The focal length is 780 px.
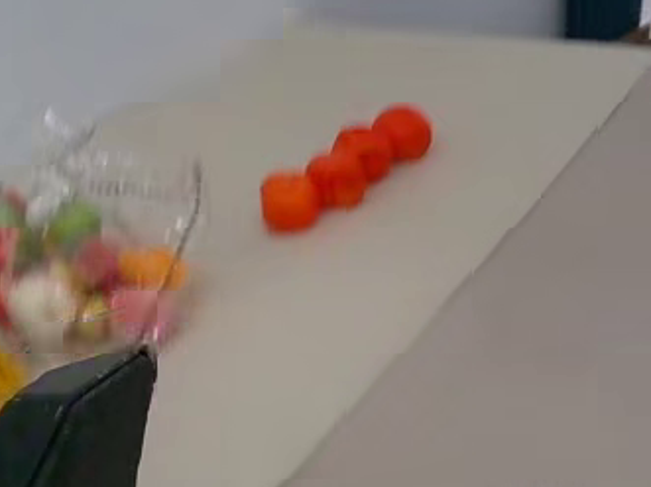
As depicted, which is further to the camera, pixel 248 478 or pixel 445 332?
pixel 445 332

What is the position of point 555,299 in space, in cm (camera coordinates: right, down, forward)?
(11.8, 2.9, 39.7)

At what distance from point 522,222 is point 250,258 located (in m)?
0.164

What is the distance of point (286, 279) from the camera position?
44.5 cm

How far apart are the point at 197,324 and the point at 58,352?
2.87 inches

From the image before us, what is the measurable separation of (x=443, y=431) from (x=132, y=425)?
0.254 metres

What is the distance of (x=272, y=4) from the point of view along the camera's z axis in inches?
34.07

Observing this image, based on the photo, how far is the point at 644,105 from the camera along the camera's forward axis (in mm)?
595

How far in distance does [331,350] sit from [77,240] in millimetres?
155

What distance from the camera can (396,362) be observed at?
36.9cm

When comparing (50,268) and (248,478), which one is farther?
(50,268)

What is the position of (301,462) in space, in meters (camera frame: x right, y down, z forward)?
(-0.010, 0.092, 0.321)

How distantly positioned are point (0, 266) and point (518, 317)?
0.272 m

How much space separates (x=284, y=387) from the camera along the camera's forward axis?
0.364 meters

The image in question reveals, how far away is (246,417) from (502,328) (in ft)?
0.434

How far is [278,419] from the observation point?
34.6 centimetres

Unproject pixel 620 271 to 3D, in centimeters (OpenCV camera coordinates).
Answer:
(15.7, 1.5, 41.0)

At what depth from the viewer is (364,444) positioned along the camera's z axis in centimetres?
32.5

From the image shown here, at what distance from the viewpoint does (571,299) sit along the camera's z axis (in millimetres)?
395

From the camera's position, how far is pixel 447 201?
0.502 metres
